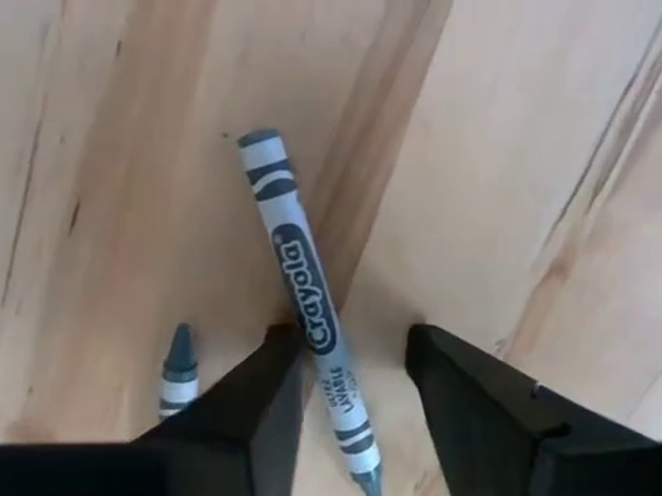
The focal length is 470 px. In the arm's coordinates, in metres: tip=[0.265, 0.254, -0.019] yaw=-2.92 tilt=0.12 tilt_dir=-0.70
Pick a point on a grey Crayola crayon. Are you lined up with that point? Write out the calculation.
Grey Crayola crayon: at (309, 322)
Spot straight below the gripper: (370, 343)
Error right in the picture ≈ -0.013 m
Error up in the picture ≈ 0.012 m
Picture right, in the arm's axes = (cos(yaw), sin(yaw)) = (cos(-2.92), sin(-2.92)) = (-0.976, -0.220)
Picture up, in the arm's axes = (-sin(yaw), cos(yaw)) = (0.220, -0.976)
Move = error right * picture right + error up * picture up = -0.013 * (-0.976, -0.220) + 0.012 * (0.220, -0.976) = (0.015, -0.009) m
New position = tip + move = (0.265, 0.254) + (0.015, -0.009) = (0.280, 0.245) m
Length of the move = sqrt(0.015^2 + (-0.009)^2) = 0.017 m
Lined up (within 0.02 m)? 0.017 < 0.02, so yes
